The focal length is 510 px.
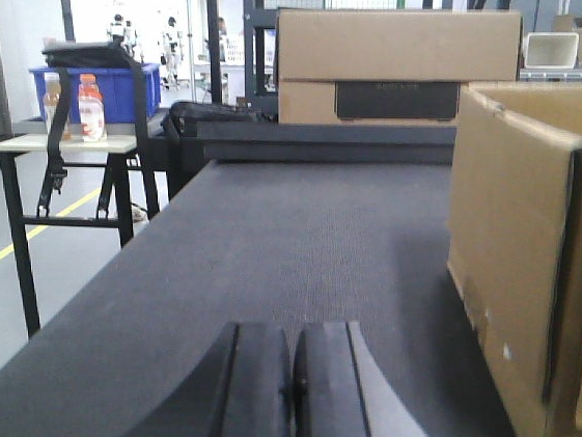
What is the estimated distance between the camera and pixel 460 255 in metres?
0.52

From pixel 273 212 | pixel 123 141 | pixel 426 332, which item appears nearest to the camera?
pixel 426 332

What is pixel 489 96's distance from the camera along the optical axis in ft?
1.65

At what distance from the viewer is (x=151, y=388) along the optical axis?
37.8 centimetres

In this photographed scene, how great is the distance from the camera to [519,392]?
1.080ft

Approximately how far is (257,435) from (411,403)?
32.1 centimetres

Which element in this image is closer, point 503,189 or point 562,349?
point 562,349

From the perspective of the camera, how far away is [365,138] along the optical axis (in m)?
1.01

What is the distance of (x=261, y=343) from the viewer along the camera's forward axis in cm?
9.7

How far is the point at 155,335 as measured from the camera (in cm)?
44.3

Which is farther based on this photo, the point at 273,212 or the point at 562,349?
the point at 273,212

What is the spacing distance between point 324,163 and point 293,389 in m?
0.95

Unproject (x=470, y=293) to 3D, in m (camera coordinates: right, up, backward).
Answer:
(0.162, -0.067, -0.469)

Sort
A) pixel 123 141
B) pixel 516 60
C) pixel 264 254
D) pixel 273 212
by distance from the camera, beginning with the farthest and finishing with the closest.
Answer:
pixel 123 141
pixel 516 60
pixel 273 212
pixel 264 254

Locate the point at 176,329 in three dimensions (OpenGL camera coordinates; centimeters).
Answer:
(-10.0, -9.8, -45.2)

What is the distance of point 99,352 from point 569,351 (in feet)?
1.11

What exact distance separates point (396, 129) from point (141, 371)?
0.74m

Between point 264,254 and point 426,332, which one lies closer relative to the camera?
point 426,332

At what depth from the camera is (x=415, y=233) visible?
67.2 centimetres

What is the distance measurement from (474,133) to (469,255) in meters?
0.11

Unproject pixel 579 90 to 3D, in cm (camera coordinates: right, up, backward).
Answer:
(27.5, 12.2, -49.5)

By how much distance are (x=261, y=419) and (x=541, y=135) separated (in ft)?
0.84

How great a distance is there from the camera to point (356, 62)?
97.2 centimetres
